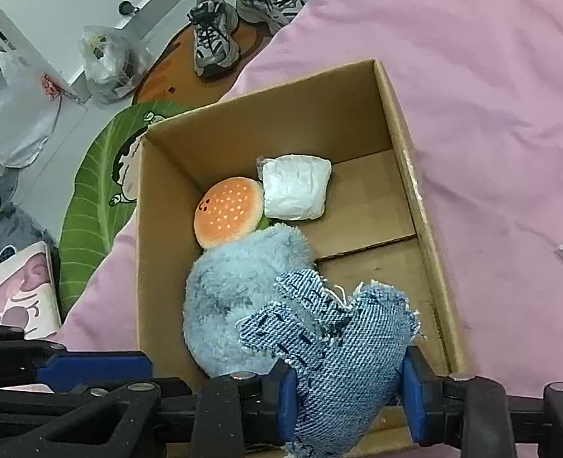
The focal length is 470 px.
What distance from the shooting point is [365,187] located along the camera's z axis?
1.054ft

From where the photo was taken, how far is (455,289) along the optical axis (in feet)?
0.914

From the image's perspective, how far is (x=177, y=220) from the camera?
29.9cm

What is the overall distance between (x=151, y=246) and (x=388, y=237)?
149 millimetres

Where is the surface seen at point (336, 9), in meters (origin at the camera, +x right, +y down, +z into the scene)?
(0.046, -0.206, 0.407)

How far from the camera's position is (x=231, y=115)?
28.2cm

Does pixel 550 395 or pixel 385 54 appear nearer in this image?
pixel 550 395

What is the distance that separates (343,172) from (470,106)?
0.110 metres

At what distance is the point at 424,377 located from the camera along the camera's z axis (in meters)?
0.104

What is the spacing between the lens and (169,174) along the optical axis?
30.3 centimetres

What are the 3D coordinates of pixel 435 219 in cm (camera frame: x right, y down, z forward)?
(10.2, -0.7, 30.2)

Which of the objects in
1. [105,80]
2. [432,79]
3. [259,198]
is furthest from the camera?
[105,80]

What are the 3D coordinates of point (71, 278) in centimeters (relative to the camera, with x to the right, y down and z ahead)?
(-46.8, 10.4, 96.8)

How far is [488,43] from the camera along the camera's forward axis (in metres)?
0.341

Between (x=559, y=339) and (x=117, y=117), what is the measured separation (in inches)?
45.25

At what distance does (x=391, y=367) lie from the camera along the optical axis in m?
0.119

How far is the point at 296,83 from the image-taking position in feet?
0.870

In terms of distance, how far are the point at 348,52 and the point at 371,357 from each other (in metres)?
0.323

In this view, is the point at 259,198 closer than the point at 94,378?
No

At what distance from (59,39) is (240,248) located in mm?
1155

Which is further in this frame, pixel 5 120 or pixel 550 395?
pixel 5 120

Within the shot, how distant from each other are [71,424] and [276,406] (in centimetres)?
4.3

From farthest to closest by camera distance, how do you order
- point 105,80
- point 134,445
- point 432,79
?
point 105,80 → point 432,79 → point 134,445
